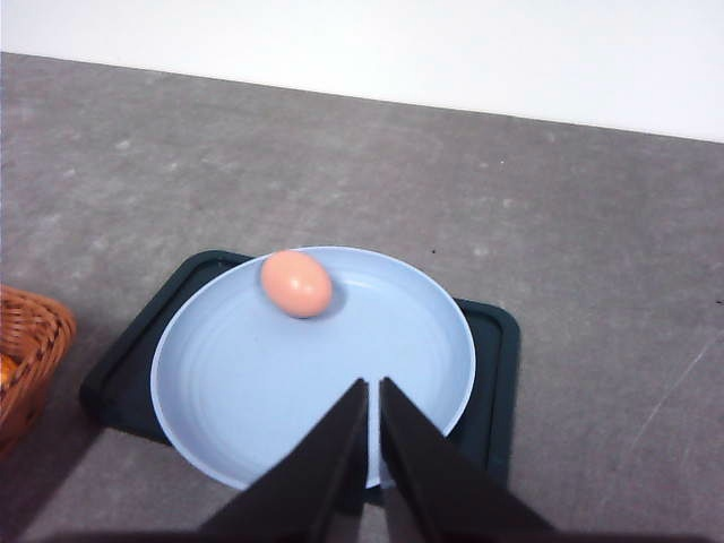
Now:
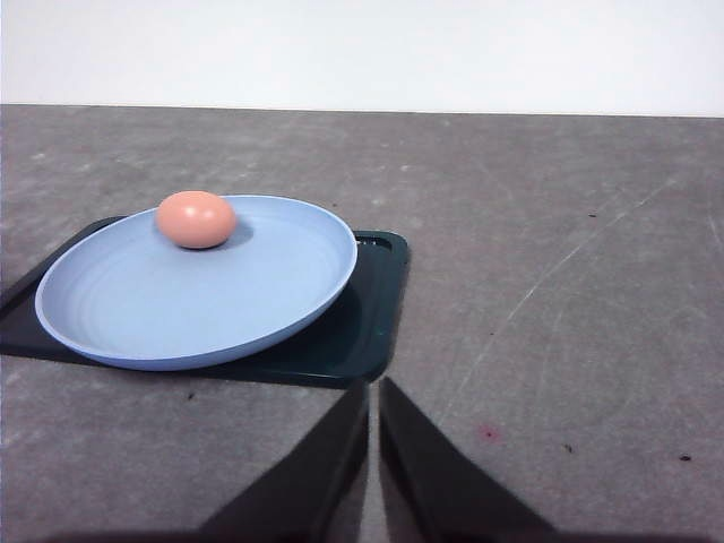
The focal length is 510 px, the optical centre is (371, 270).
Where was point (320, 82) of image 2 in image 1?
[415, 74]
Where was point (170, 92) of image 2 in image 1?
[253, 68]
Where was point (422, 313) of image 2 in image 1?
[538, 429]
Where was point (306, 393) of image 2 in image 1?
hidden
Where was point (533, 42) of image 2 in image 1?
[665, 56]
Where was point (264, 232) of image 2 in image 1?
[367, 298]
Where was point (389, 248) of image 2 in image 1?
[499, 330]
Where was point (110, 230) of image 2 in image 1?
[215, 285]
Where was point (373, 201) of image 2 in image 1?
[476, 251]
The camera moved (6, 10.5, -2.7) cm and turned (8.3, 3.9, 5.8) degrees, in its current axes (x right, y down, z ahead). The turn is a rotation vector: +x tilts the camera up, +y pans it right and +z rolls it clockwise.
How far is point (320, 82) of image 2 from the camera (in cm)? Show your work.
In image 1: (415, 74)
Lens distortion: small
Without the rotation = (415, 74) rotated by (-8.3, -3.9, -5.8) degrees = (364, 154)
Shift in y = 154 − 82 = 72 px
Pixels from centre = 154 − 270 = -116 px
Depth = (focal length × move down − pixels from centre × move ahead) / shift = (510 × 10.5 − (-116) × (-2.7)) / 72 = (5355 − 313.2) / 72 = 5041.8 / 72 = 70.0 cm
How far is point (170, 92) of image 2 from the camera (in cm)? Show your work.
In image 1: (253, 68)
Lens distortion: small
Without the rotation = (253, 68) rotated by (-8.3, -3.9, -5.8) degrees = (206, 160)
Shift in y = 160 − 92 = 68 px
Pixels from centre = 160 − 270 = -110 px
Depth = (focal length × move down − pixels from centre × move ahead) / shift = (510 × 10.5 − (-110) × (-2.7)) / 68 = (5355 − 297) / 68 = 5058 / 68 = 74.4 cm
